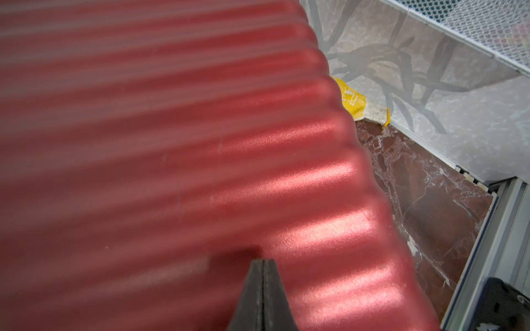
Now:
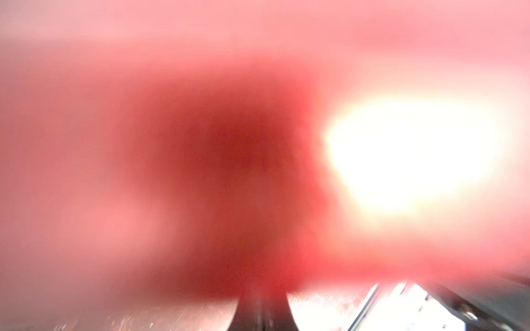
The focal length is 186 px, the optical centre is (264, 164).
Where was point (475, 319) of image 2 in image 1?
moved
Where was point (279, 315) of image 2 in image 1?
on the gripper
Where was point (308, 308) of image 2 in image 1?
out of view
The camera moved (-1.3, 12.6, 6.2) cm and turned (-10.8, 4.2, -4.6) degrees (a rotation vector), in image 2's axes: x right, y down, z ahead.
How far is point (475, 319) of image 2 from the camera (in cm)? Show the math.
Same point in image 1: it moved, so can't triangulate
Depth by eye: about 10.8 cm
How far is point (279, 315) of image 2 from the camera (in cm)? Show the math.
Same point in image 1: it moves with the camera, so can't triangulate
Depth by eye: about 6.1 cm
